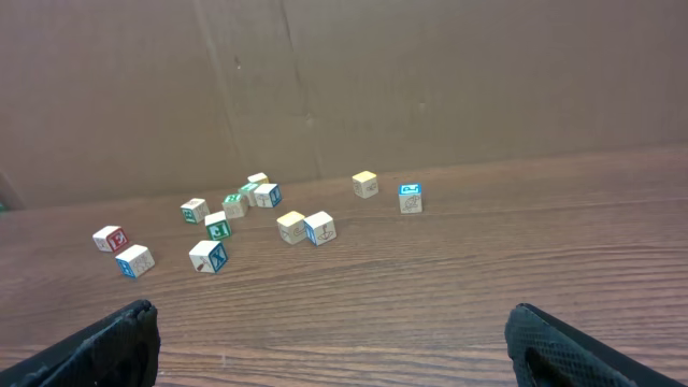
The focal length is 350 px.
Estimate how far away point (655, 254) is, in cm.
33.8
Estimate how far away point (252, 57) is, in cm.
57.8
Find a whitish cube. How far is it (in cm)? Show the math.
Pixel: (320, 232)
Opposite edges: (315, 214), (324, 242)
Size in the image = sqrt((324 - 315)^2 + (242 - 214)^2) = 29 px
Actual size: about 3.8 cm
Distance = focal length * actual size / size in the image = 350 * 3.8 / 29 = 45.9 cm
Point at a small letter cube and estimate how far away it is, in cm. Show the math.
Pixel: (410, 189)
Opposite edges: (409, 184), (411, 213)
Size in the image = sqrt((411 - 409)^2 + (213 - 184)^2) = 29 px
Actual size: about 4.1 cm
Distance = focal length * actual size / size in the image = 350 * 4.1 / 29 = 49.5 cm
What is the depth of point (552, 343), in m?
0.076
